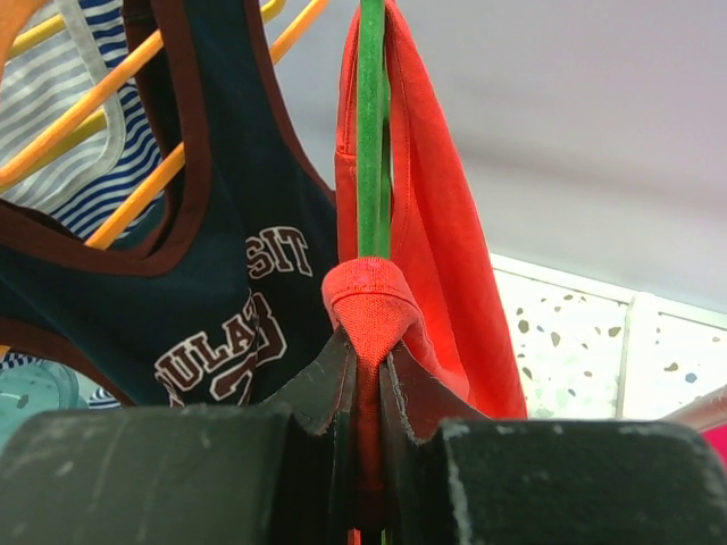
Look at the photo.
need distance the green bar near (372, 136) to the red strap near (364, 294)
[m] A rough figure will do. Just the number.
0.04
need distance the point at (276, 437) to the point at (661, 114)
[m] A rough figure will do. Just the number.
0.46
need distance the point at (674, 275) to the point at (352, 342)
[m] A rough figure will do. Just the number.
0.58
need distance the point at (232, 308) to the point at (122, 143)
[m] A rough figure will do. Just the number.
0.15
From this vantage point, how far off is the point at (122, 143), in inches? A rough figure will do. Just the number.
13
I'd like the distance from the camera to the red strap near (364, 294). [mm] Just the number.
118
